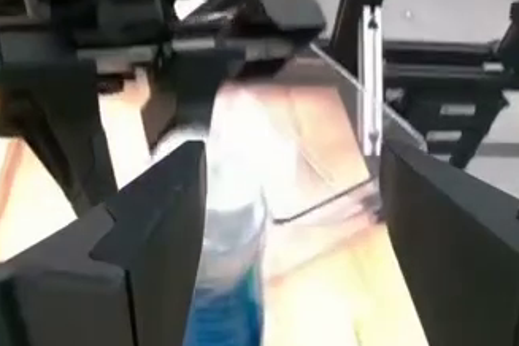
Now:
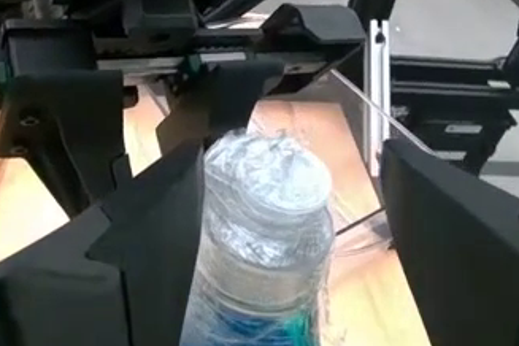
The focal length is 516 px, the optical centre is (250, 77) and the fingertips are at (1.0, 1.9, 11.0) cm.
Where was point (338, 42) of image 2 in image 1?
[300, 28]
